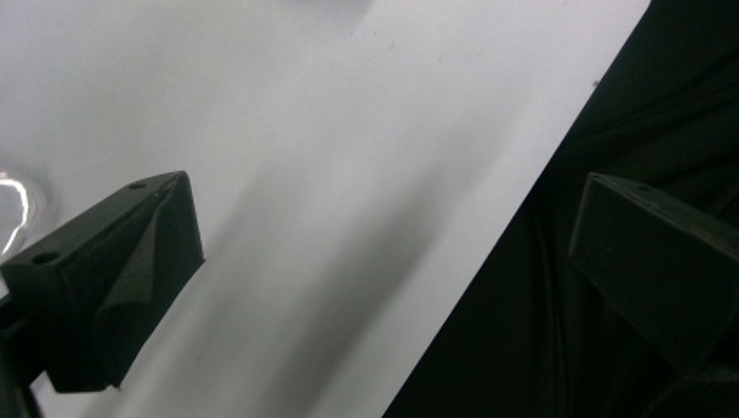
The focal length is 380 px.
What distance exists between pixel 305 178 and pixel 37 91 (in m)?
0.073

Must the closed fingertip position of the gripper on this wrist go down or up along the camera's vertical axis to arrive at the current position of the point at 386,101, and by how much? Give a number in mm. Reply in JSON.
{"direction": "up", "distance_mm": 30}

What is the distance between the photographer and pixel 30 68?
0.097m

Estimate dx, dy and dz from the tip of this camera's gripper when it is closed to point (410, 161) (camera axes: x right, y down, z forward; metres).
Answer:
(0.009, -0.011, 0.018)

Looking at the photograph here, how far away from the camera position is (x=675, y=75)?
22.1 cm

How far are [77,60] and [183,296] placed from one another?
0.233 feet

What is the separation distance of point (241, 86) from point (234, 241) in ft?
0.152

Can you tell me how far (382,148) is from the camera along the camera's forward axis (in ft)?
0.403

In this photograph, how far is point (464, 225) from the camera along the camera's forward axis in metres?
0.134

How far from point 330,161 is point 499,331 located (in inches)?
6.24

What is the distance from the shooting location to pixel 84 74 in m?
0.100

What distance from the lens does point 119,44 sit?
101 mm

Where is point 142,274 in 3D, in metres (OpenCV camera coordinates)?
(-0.040, 0.011, 0.065)

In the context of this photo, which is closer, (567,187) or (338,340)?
(338,340)

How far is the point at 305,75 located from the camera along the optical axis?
0.114m

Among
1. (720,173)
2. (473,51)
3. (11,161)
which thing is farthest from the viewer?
(720,173)

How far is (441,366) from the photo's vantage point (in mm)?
210

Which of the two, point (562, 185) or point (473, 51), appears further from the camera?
point (562, 185)

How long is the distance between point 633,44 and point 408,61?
181 mm

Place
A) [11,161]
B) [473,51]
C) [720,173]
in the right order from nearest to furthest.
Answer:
1. [11,161]
2. [473,51]
3. [720,173]

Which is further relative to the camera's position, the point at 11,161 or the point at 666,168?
the point at 666,168

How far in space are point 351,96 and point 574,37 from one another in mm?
84

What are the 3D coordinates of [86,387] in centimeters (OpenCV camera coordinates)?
(-4.4, 2.8, 5.9)

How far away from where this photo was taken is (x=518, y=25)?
12.8 centimetres

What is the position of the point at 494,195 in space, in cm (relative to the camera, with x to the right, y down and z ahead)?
(4.4, -0.5, 13.5)

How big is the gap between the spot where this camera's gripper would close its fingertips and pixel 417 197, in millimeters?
23

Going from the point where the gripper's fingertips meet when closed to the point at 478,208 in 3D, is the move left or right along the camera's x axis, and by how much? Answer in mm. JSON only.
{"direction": "right", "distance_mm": 34}
